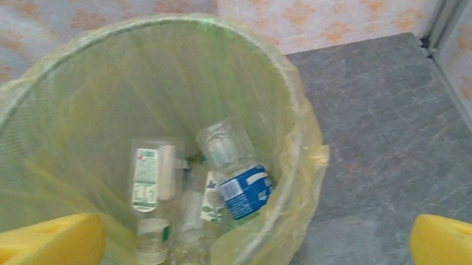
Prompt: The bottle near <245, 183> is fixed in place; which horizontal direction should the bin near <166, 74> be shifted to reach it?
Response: Right.

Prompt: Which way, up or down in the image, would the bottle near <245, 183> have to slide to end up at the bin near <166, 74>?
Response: Up.

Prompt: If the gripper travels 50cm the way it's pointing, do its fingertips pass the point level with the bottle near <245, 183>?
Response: Yes.

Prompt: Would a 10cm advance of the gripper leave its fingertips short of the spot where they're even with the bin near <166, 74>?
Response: Yes.

